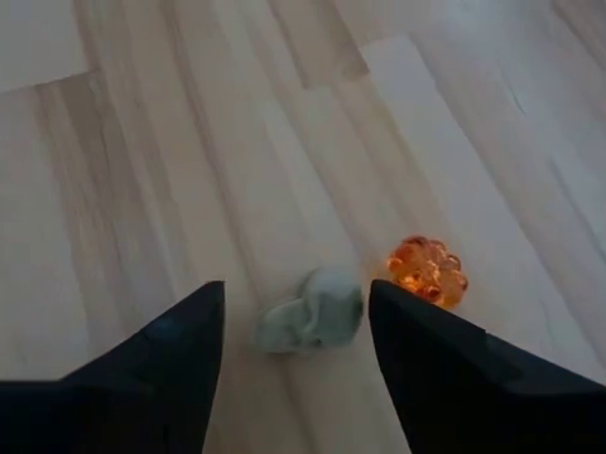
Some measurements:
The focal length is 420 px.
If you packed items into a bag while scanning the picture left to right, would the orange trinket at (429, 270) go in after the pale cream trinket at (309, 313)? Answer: yes
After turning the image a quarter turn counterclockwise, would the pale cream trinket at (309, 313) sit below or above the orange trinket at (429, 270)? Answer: below
